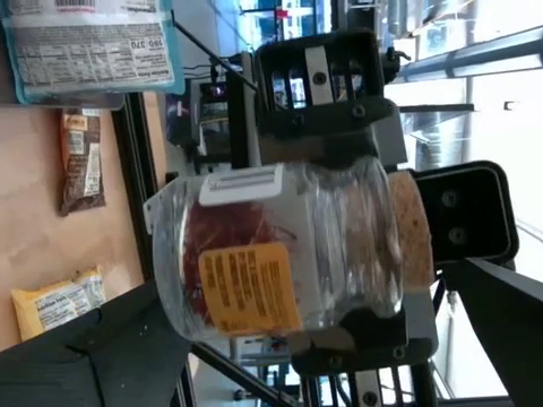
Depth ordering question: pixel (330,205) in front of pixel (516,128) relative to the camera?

yes

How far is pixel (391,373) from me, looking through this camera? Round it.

15 centimeters from the camera.

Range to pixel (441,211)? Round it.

Estimated at 17 centimeters.

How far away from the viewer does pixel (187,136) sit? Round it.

The camera is 334 centimeters from pixel (187,136).

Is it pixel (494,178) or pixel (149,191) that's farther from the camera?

Pixel (149,191) sits farther back.

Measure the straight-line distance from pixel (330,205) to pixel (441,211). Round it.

It's about 12 centimeters.

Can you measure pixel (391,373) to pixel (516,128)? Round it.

Somewhere around 387 centimeters.

